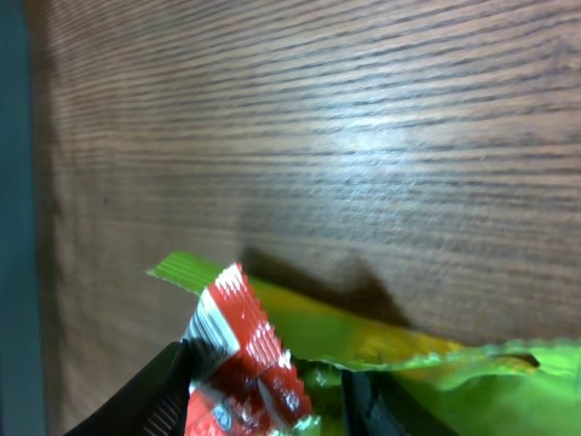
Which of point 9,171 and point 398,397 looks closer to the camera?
point 398,397

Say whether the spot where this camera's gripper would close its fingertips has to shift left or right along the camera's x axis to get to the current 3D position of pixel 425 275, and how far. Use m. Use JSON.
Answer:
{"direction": "right", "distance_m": 0.038}

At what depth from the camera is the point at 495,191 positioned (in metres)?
0.09

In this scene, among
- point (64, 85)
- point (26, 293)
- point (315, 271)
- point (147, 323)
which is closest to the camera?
point (315, 271)

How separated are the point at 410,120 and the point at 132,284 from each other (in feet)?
0.45

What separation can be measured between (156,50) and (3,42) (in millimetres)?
119

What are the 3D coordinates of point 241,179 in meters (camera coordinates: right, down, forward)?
(-0.016, -0.012, 0.128)

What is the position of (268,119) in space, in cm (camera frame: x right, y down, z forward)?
(-0.7, -3.0, 11.9)

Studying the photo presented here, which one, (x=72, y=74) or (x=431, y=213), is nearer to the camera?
(x=431, y=213)

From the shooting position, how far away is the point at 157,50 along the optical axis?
147mm

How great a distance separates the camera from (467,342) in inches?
3.61

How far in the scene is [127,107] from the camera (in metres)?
0.16

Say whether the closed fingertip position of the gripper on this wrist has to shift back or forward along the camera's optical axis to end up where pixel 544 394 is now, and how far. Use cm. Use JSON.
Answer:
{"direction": "back", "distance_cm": 1.7}

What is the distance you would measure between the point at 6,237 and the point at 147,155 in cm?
12.6

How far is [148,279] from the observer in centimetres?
16.4

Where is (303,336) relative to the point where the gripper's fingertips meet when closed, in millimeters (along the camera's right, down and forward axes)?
(9, -5, 3)

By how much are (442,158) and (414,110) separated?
0.01 m

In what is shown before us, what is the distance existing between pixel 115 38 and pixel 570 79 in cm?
16.2

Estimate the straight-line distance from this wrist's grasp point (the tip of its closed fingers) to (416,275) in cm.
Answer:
4.2

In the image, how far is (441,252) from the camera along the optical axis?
0.09 metres

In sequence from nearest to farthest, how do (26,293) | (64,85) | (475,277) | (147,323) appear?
(475,277) < (147,323) < (64,85) < (26,293)

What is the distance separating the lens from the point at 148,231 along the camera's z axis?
0.16 metres

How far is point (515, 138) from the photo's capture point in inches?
3.25

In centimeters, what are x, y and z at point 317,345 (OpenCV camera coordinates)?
(0.6, 3.0, 9.4)

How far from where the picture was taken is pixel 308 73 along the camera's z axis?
0.359ft

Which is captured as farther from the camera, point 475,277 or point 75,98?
point 75,98
